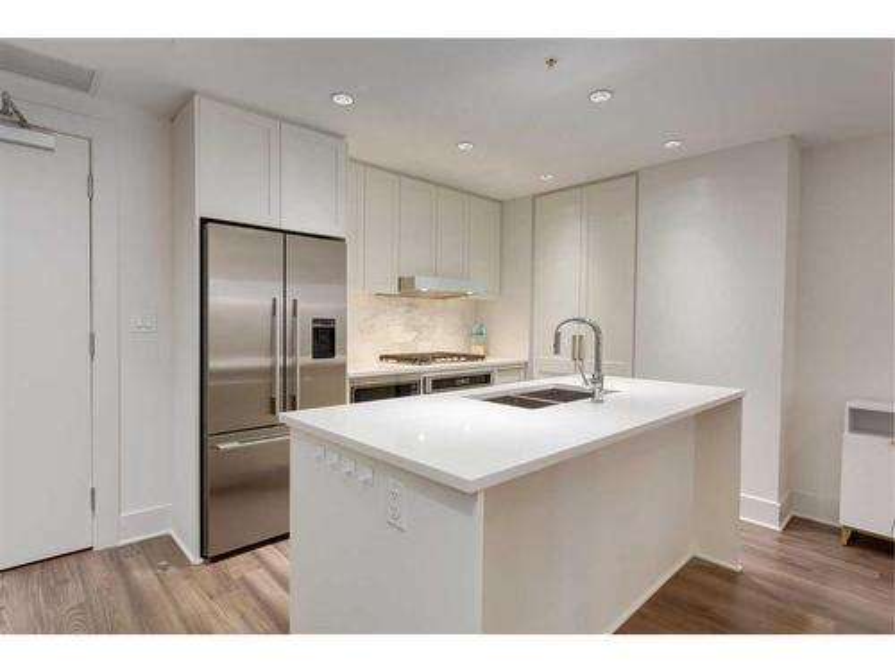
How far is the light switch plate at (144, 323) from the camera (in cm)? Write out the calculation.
Edges: (128, 323), (157, 323)
True span ≈ 16.4 cm
Apparent span = 157 − 128 = 29 px
Focal length ≈ 500 px
Distance from the camera = focal length × true span / apparent span = 500 × 16.4 / 29 = 282.8 cm
